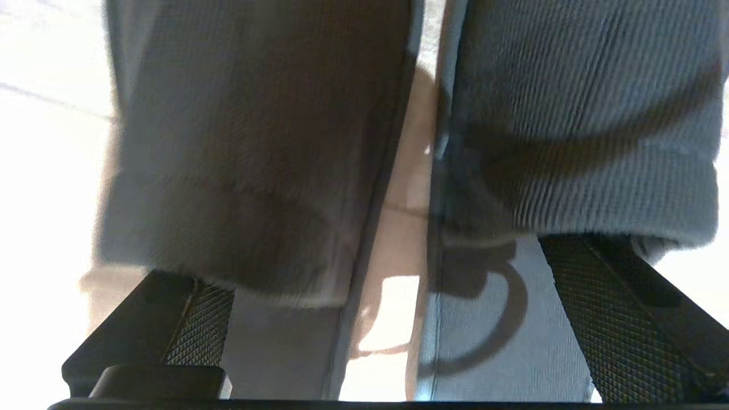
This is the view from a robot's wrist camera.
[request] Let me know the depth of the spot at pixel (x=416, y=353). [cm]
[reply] 16.4
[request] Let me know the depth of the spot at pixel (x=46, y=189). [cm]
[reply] 13.8
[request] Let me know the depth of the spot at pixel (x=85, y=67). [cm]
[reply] 12.8
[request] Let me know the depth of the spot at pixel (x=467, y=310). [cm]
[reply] 15.3
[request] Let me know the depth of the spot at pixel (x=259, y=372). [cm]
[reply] 15.0
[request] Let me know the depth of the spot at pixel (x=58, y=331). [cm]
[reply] 15.2
